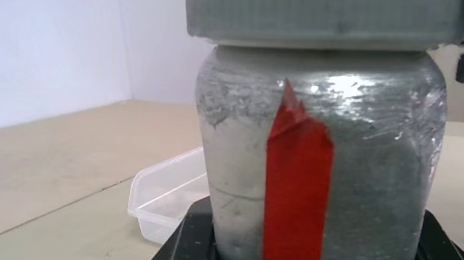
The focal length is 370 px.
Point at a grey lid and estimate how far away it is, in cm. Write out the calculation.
Pixel: (329, 8)
Edge pixels: (186, 8), (461, 8)
Size in pixels = 461 − 186 = 275 px
Physical size ≈ 4.2 cm
Distance = focal length × physical size ÷ size in pixels = 370 × 4.2 ÷ 275 = 5.7 cm
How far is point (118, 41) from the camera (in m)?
0.770
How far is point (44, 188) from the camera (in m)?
0.343
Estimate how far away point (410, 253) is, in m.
0.065
